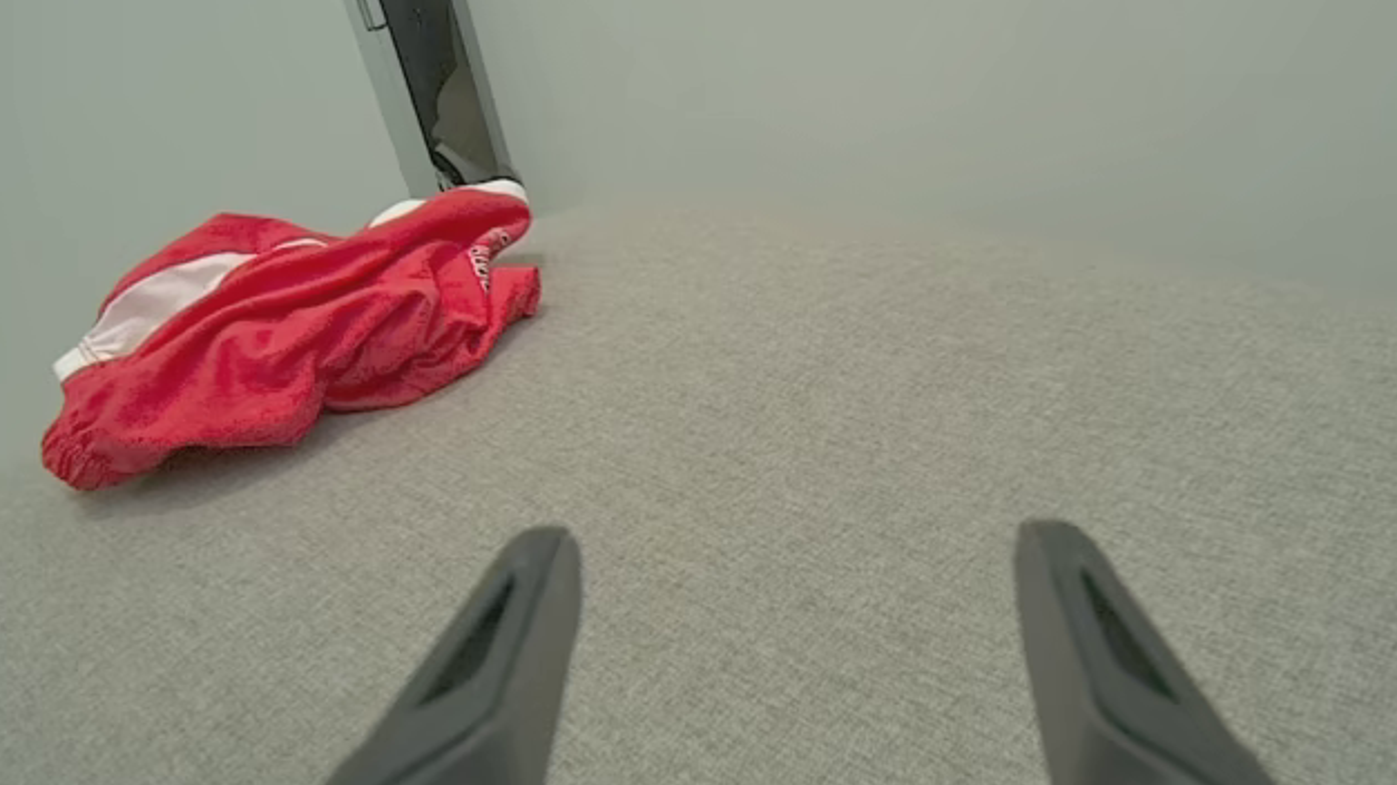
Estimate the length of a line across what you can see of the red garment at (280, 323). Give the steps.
True size ≈ 19.4 cm
Edge pixels: (60, 374), (523, 267)
Size in pixels = √((523 − 60)² + (374 − 267)²) = 475 px
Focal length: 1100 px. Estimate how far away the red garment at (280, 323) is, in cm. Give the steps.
Depth = focal length × true size / size in pixels = 1100 × 19.4 / 475 = 44.9 cm
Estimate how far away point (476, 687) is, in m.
0.087
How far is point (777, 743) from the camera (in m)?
0.250
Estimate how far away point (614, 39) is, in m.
1.044
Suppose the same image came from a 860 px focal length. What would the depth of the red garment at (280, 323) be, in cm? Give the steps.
Depth = focal length × true size / size in pixels = 860 × 19.4 / 475 = 35.1 cm
